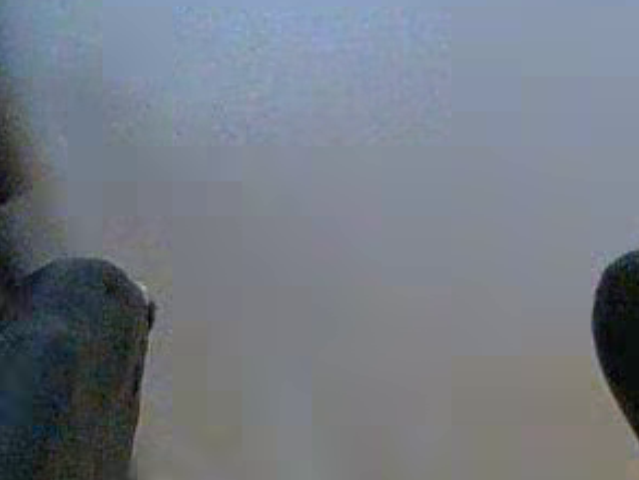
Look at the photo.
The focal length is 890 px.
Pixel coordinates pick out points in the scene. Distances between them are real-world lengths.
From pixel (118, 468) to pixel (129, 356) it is 1.1 cm.
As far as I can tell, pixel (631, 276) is 9.9 cm from the camera.
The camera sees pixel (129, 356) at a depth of 9.2 cm.
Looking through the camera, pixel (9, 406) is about 6.9 cm away.
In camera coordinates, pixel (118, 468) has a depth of 8.9 cm.
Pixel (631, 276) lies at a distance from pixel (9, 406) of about 6.7 cm.
